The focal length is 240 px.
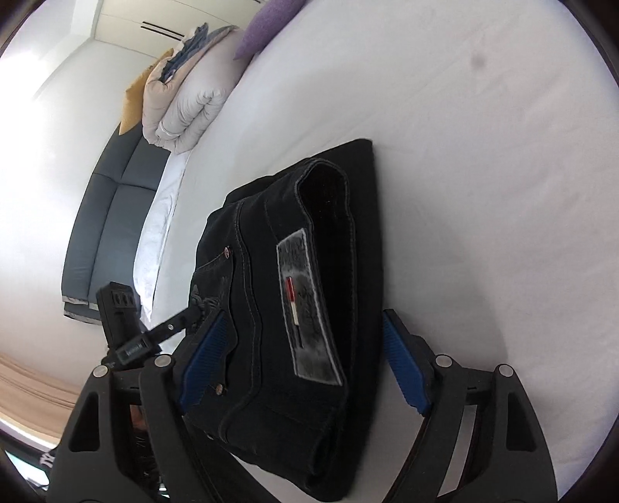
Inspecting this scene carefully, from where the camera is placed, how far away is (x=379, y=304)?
0.116m

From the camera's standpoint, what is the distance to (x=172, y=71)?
0.600 metres

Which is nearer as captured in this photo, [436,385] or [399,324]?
[436,385]

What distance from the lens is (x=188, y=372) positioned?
67 mm

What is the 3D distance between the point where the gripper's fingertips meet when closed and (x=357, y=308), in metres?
0.029

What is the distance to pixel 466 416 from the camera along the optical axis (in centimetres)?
6.9

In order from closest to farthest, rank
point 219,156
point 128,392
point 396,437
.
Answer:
1. point 128,392
2. point 396,437
3. point 219,156

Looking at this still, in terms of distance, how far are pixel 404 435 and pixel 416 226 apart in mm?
110

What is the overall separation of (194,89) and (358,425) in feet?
3.106

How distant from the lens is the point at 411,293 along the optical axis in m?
0.109

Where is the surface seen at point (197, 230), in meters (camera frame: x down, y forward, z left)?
(-0.053, 0.466, 0.228)

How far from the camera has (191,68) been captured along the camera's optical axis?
625 mm

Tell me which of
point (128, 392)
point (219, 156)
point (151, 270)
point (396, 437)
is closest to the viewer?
point (128, 392)

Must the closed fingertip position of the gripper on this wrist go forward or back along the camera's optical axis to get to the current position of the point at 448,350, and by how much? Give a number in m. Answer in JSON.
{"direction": "back", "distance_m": 0.042}

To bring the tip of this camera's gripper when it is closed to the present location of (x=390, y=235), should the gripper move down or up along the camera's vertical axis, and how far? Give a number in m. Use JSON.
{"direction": "up", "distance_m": 0.048}

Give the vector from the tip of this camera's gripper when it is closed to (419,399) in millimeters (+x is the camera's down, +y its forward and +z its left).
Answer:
(11, -67, -37)

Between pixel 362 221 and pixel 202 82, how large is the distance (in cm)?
85.8

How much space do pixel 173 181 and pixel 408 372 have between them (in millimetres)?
1293

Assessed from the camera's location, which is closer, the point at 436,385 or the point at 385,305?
the point at 436,385

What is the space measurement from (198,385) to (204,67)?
986 millimetres

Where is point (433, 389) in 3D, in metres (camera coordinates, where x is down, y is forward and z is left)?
(0.044, 0.061, -0.042)

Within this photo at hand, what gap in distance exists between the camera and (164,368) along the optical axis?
0.062 metres

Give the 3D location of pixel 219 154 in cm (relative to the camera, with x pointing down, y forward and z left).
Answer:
(-22.3, 47.1, 19.0)

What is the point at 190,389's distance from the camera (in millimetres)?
65

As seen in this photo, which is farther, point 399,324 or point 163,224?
point 163,224

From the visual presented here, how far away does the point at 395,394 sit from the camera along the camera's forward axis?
102 millimetres

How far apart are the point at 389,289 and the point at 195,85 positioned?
2.971 ft
